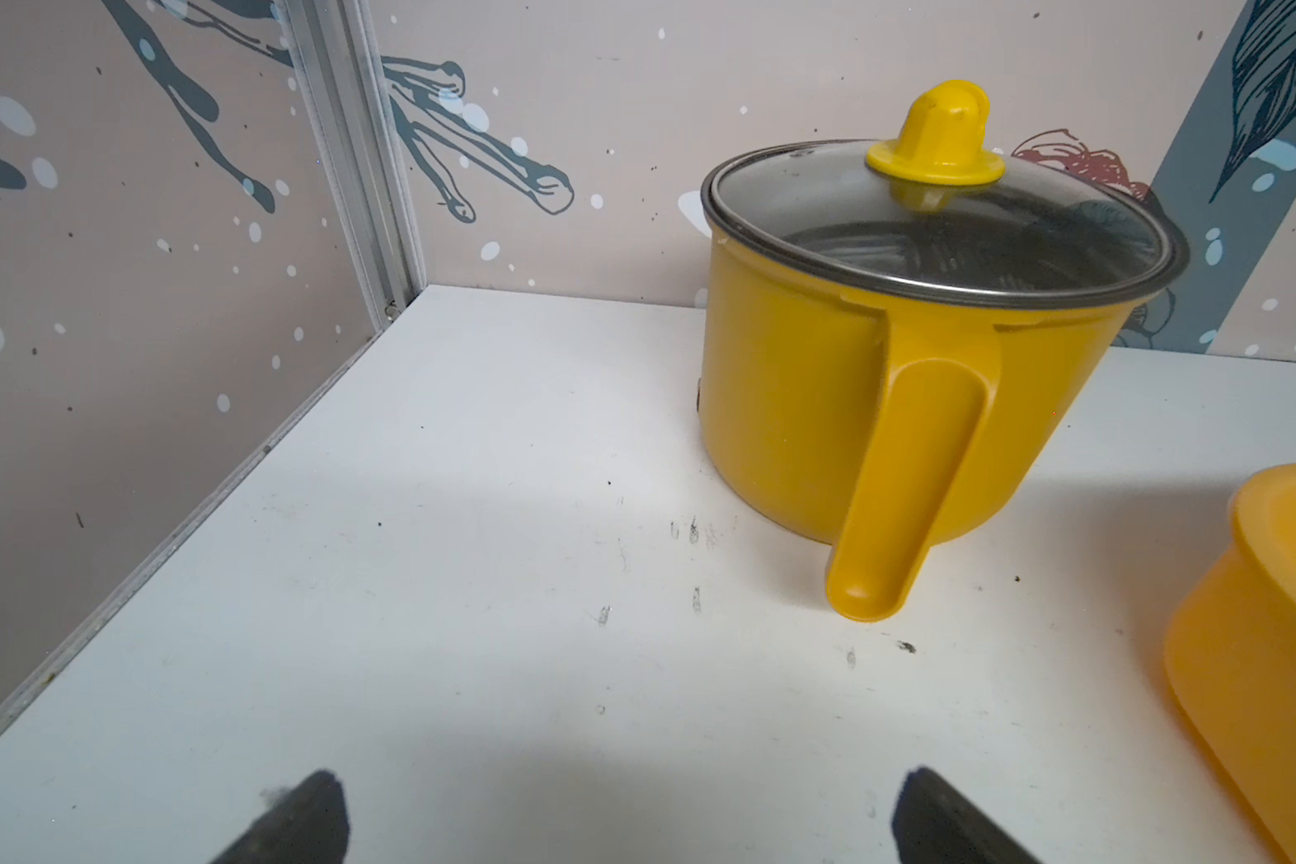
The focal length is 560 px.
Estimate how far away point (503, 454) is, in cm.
30.2
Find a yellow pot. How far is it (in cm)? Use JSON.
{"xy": [887, 392], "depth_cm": 15.5}
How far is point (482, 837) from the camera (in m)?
0.173
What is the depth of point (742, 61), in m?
0.364
